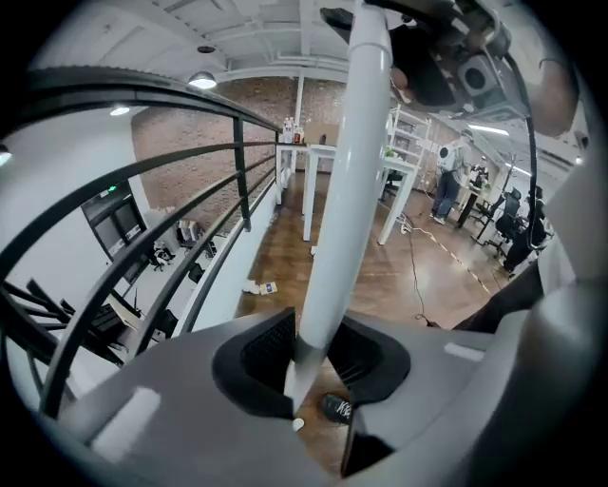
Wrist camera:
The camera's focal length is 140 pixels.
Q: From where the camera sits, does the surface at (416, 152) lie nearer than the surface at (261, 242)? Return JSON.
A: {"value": false}
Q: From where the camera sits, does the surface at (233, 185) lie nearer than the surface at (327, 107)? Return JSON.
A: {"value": false}
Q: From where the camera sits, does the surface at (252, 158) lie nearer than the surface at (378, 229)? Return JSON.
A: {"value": false}
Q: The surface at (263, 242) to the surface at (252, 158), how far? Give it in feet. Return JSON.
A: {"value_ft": 10.7}
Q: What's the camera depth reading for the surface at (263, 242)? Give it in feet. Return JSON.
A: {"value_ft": 3.9}
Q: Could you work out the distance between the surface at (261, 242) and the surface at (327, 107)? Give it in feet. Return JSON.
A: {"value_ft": 11.8}
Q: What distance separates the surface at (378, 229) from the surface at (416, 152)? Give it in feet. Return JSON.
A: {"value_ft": 11.4}
